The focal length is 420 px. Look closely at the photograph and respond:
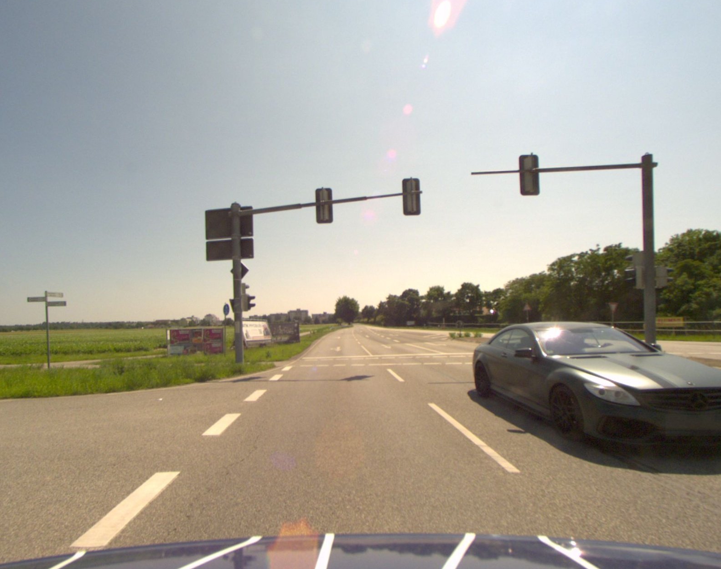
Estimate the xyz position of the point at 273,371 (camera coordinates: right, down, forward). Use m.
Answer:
(-3.40, 3.29, 15.27)

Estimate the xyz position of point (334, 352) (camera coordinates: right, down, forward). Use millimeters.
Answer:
(-1713, 4063, 23985)

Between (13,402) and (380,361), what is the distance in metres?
12.4

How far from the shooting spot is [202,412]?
8.03 m

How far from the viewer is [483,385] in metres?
8.00

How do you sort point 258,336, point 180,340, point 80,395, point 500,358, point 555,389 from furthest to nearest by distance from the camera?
point 258,336, point 180,340, point 80,395, point 500,358, point 555,389

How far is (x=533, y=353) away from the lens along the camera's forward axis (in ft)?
27.1

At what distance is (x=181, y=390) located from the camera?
36.4 feet

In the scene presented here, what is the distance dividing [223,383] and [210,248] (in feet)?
21.9

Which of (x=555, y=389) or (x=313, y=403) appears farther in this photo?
(x=313, y=403)

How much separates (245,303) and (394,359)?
6796 mm

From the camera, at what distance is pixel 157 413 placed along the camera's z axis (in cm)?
795

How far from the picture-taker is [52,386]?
10254 mm

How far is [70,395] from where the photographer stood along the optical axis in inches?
391

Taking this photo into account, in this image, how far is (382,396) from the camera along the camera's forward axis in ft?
29.6

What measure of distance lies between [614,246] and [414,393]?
8288cm

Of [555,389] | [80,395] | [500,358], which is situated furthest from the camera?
[80,395]

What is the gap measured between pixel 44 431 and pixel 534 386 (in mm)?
8164

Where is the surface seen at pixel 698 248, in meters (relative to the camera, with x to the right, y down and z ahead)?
(52.90, -5.31, 71.15)

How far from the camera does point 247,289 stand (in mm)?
16630

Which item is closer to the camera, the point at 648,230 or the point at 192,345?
the point at 648,230

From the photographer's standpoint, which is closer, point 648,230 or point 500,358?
point 500,358

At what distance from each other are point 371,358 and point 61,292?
13465 millimetres
